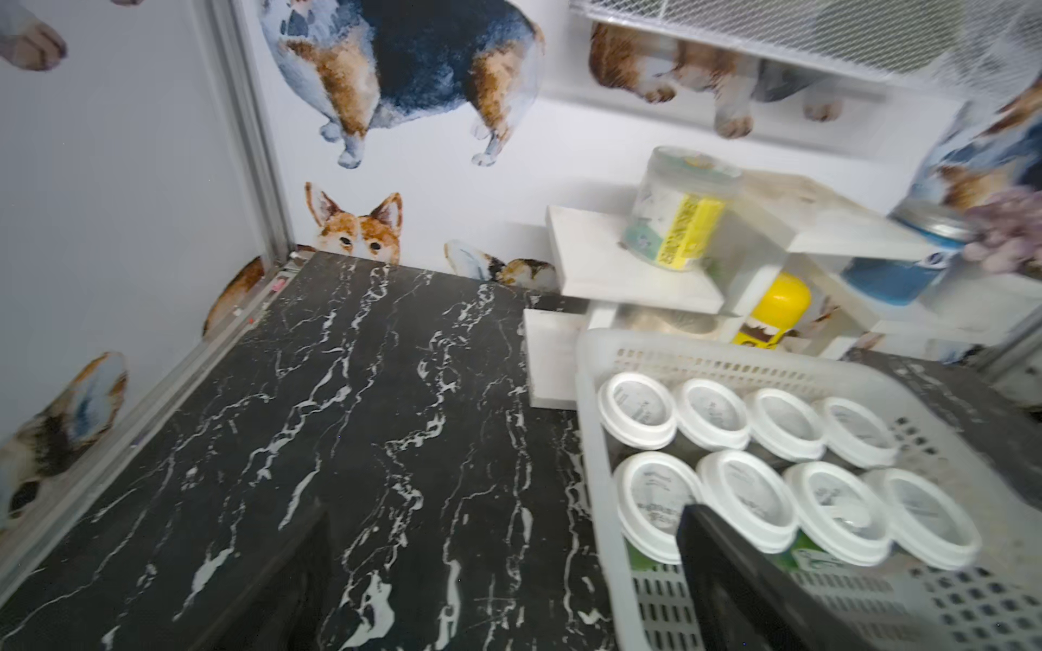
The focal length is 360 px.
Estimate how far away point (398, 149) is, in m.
0.503
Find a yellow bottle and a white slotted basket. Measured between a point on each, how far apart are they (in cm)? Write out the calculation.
Yellow bottle: at (783, 306), depth ≈ 42.2 cm
White slotted basket: at (917, 608), depth ≈ 30.8 cm
Offset across the image ≈ 24.5 cm
Depth offset = 42.2 − 30.8 = 11.4 cm
Distance = √(offset across the image² + depth offset²) = √(24.5² + 11.4²) = 27.0 cm
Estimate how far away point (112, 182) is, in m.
0.328
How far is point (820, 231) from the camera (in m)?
0.294
